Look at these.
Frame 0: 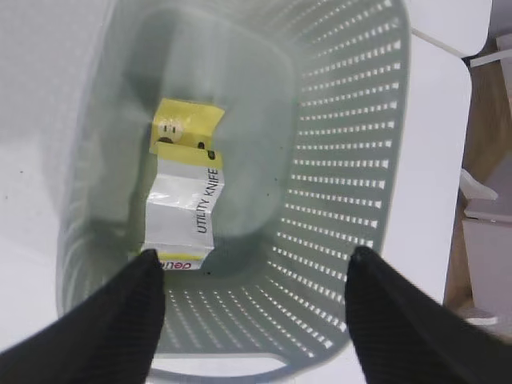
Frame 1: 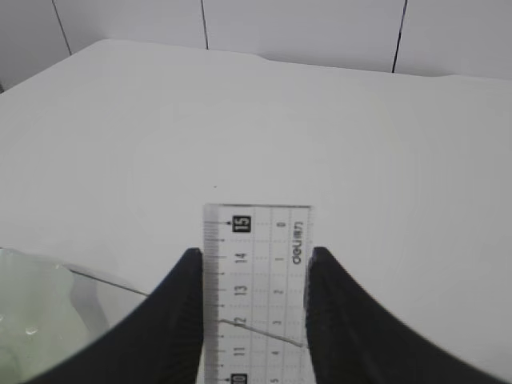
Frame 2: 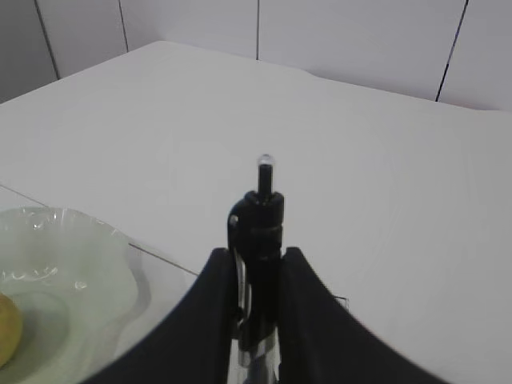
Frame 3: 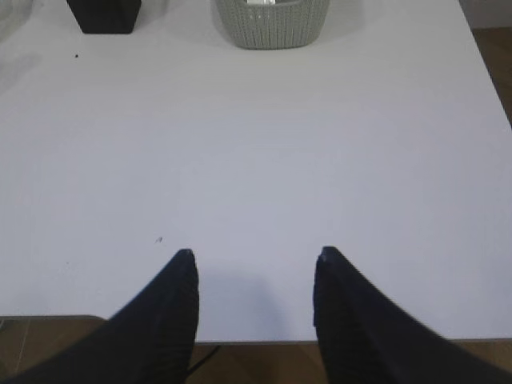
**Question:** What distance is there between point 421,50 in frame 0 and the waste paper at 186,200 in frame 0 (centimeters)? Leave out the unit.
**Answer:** 25.5

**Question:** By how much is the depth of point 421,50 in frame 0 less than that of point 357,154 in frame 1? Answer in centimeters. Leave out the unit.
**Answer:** 20.8

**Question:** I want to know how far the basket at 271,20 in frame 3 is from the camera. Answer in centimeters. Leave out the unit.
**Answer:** 48.0

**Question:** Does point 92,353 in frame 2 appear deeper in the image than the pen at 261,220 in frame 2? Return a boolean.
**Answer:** True

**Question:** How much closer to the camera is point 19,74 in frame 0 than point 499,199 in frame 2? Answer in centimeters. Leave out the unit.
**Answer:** 31.1

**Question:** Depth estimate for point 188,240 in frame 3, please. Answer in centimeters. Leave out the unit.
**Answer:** 40.1

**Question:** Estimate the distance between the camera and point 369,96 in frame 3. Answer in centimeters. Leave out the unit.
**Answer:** 48.0

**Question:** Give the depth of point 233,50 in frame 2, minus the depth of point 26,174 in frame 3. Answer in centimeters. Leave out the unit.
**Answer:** 51.6

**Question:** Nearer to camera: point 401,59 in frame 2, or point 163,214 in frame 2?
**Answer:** point 163,214 in frame 2

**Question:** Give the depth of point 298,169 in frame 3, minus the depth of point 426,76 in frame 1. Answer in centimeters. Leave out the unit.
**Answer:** -31.7

